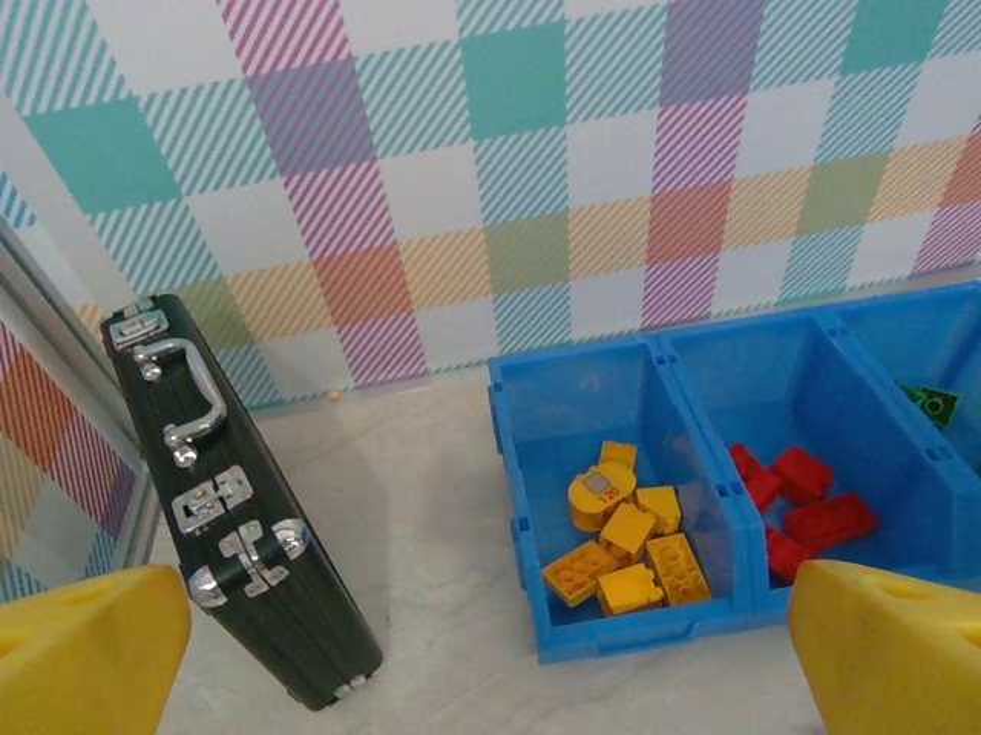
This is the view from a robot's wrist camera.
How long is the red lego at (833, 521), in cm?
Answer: 6.8 centimeters
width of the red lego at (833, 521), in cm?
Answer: 3.4 centimeters
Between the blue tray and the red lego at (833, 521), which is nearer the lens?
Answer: the red lego
